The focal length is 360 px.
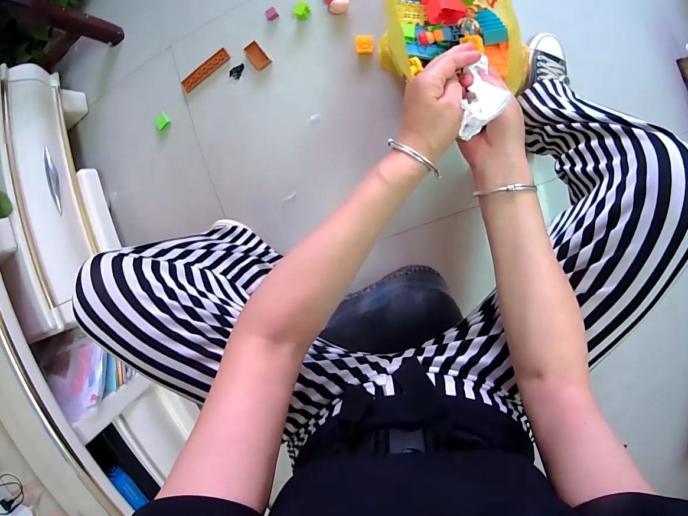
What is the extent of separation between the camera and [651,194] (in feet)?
0.750

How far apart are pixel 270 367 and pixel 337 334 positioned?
0.275 m

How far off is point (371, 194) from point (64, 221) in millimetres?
661

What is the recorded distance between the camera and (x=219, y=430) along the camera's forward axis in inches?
8.49

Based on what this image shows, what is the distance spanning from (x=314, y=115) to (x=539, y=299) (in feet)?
1.790

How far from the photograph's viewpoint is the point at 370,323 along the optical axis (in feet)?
1.744

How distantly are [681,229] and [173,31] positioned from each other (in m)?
0.958

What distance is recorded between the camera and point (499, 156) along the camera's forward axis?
1.005 ft

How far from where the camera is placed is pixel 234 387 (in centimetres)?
24.8

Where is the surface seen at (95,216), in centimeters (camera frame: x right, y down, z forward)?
(-56.5, -8.7, 68.1)

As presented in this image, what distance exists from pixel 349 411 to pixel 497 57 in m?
0.559

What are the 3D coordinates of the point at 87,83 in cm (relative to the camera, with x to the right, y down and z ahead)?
(-70.2, -46.4, 71.6)

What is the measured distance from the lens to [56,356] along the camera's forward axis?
2.059 feet

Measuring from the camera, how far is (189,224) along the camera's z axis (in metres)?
0.761

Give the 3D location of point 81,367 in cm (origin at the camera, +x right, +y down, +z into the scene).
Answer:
(-53.8, 23.0, 57.6)

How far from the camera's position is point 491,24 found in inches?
18.85

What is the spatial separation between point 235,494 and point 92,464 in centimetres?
53.7

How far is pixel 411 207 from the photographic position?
0.669 m
